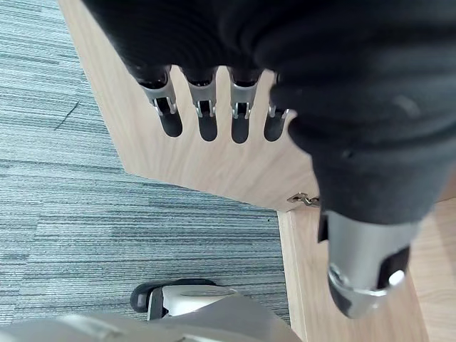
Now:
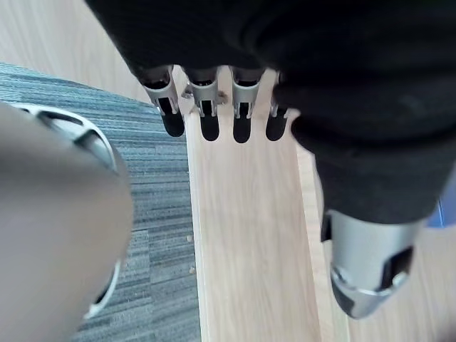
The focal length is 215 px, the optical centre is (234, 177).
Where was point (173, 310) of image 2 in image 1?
out of view
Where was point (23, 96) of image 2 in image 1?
[150, 201]
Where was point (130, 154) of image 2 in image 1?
[230, 252]
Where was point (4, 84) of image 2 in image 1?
[137, 191]
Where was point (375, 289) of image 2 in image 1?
on the gripper
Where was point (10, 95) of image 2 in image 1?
[141, 201]
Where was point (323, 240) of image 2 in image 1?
on the gripper
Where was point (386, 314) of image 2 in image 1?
out of view
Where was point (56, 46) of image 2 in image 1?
[194, 170]
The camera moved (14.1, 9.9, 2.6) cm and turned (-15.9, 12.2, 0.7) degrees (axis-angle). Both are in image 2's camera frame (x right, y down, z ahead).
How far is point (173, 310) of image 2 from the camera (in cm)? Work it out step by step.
In image 1: out of view, so can't triangulate
Depth ≈ 57.4 cm
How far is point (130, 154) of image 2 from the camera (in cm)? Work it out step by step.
In image 1: (230, 252)
Lens distortion: small
Without the rotation = (230, 252) rotated by (15.9, -12.2, -0.7) degrees = (185, 191)
Disparity in x = 185 - 130 = 55 px
Pixels from centre = 185 - 234 = -49 px
Depth = (focal length * move right - pixels from centre * move ahead) / disparity = (215 * 14.1 - (-49) * 2.6) / 55 = (3031.5 - (-127.4)) / 55 = 3158.9 / 55 = 57.4 cm
